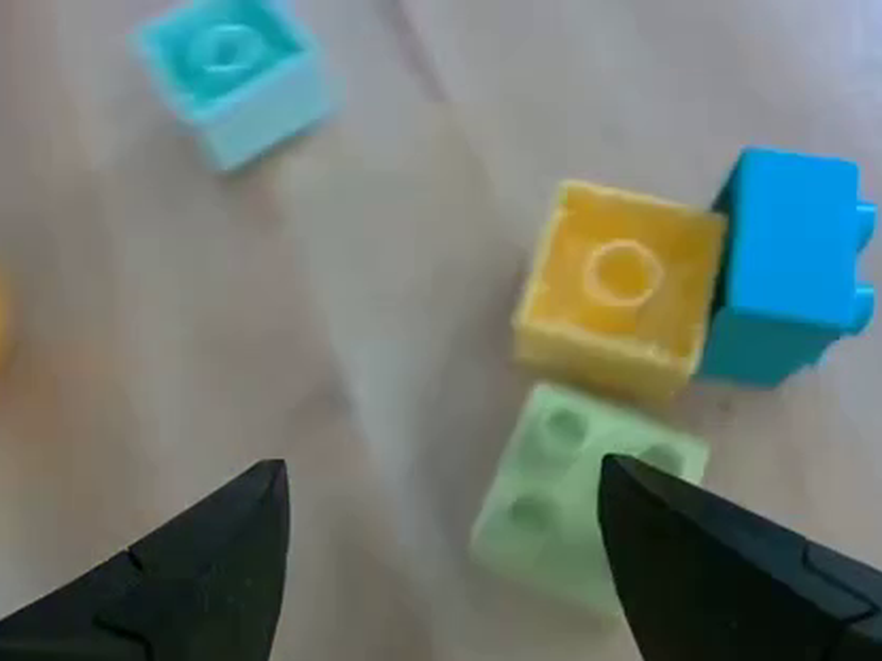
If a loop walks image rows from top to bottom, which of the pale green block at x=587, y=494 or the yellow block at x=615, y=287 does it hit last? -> the pale green block
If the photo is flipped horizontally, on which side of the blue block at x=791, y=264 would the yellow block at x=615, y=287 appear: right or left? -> right
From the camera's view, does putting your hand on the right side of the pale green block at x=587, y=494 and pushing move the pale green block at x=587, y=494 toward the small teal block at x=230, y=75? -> yes
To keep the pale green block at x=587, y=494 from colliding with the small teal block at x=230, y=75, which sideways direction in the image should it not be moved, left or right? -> left
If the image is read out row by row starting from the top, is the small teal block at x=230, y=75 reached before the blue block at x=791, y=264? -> yes
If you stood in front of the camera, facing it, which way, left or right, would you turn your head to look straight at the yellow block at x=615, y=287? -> left
